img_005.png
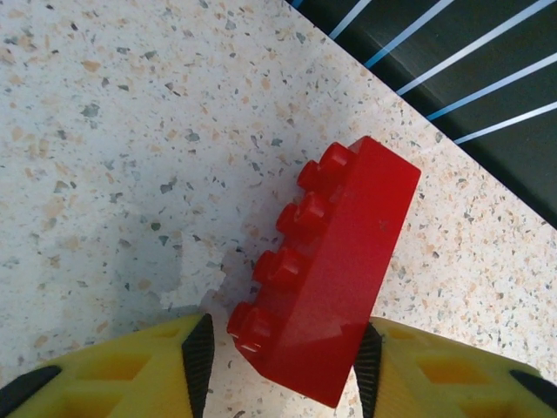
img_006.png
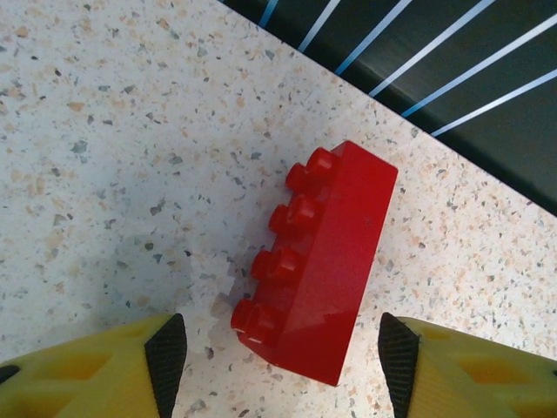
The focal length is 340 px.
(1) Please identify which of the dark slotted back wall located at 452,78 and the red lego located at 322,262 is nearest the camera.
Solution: The red lego.
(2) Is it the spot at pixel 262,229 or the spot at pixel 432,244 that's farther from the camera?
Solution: The spot at pixel 432,244.
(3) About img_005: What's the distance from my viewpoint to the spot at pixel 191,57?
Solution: 0.105 m.
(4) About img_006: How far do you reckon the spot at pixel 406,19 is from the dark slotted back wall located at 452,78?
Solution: 0.031 m.
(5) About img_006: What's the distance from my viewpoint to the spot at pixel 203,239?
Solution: 0.109 m.
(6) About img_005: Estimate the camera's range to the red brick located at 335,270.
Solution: 0.084 m.
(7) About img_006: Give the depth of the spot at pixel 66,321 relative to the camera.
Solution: 0.091 m.
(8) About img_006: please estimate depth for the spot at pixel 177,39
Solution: 0.117 m.
